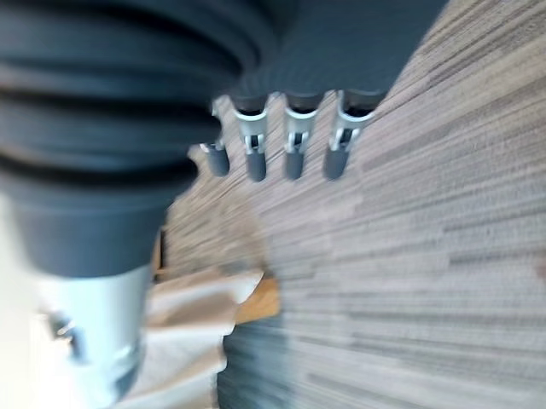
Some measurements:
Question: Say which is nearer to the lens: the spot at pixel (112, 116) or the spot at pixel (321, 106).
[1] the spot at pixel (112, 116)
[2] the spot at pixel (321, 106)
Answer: 1

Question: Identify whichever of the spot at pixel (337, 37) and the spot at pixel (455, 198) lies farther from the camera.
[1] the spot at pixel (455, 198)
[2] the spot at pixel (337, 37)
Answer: 1

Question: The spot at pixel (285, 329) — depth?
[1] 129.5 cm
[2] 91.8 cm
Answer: 2

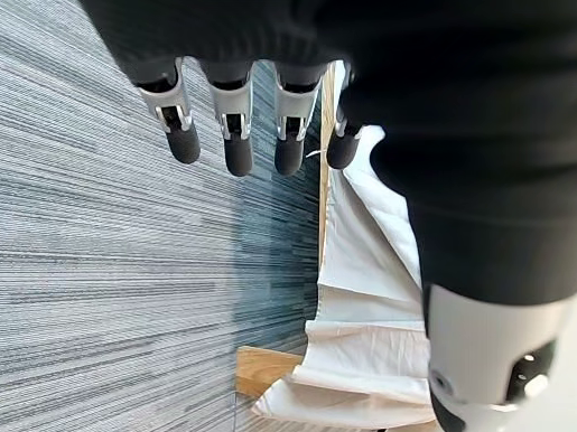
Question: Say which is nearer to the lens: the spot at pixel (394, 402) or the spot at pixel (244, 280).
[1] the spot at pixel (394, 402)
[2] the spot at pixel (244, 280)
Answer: 1

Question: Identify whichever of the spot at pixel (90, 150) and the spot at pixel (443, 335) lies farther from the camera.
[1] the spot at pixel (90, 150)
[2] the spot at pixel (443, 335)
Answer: 1

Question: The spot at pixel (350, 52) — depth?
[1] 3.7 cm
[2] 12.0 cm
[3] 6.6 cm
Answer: 3

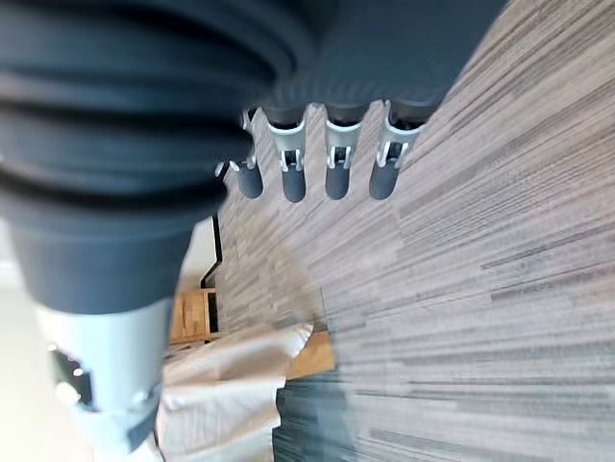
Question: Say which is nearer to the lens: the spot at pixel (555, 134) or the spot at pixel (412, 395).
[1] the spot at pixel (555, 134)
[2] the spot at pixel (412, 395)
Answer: 1

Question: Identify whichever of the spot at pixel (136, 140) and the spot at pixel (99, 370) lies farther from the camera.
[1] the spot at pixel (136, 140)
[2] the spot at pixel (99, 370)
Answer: 2

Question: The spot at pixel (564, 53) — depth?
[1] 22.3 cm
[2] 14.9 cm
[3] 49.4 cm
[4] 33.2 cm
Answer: 3

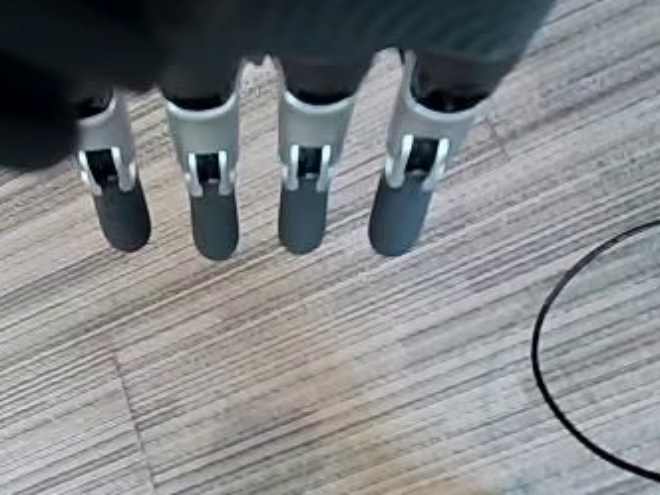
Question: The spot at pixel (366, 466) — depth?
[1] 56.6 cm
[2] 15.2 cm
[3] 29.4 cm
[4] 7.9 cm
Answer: 1

